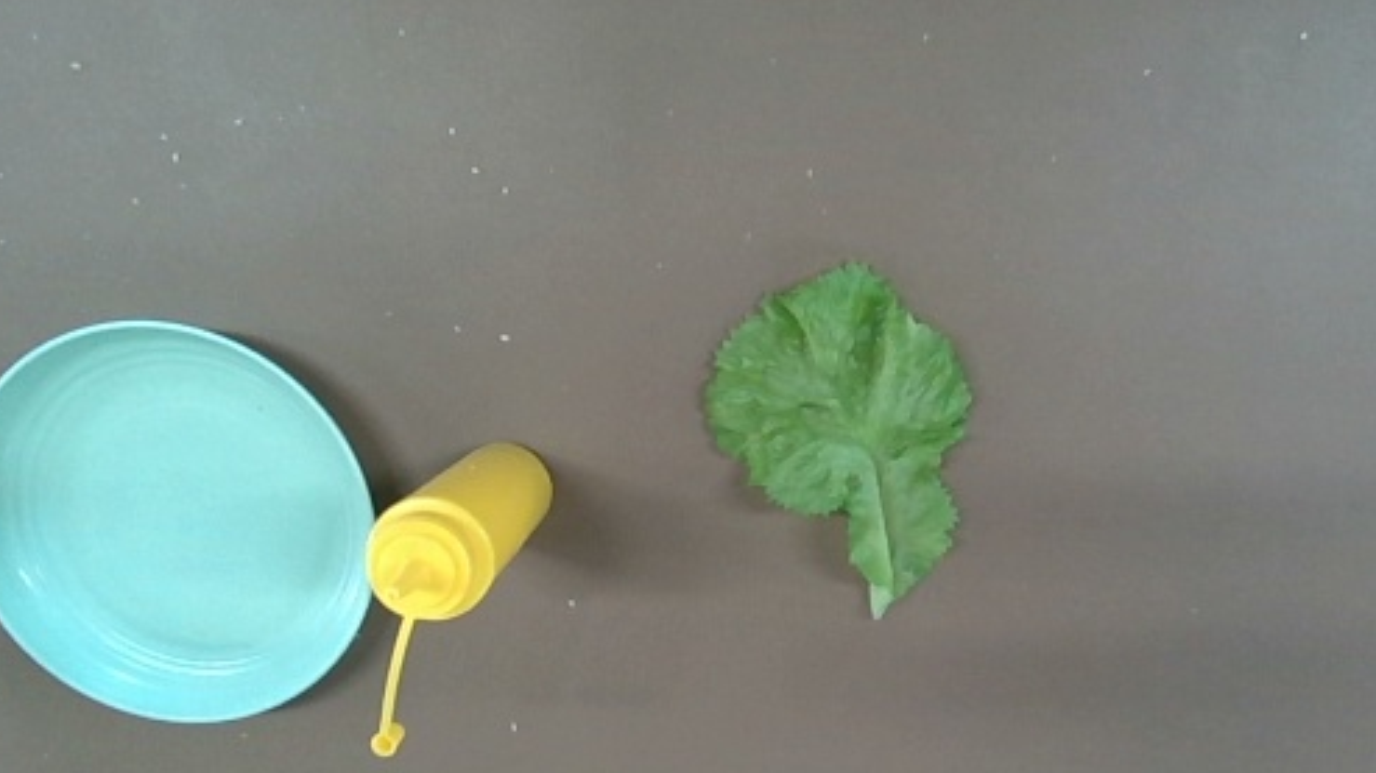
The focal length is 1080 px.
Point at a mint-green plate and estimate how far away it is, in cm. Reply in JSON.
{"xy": [163, 503], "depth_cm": 52.9}
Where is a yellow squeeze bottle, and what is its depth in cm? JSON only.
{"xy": [442, 545], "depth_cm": 38.6}
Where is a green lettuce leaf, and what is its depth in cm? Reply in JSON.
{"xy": [838, 397], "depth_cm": 51.8}
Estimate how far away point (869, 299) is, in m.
0.507
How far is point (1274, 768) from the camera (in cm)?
58.1
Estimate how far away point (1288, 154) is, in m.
0.501
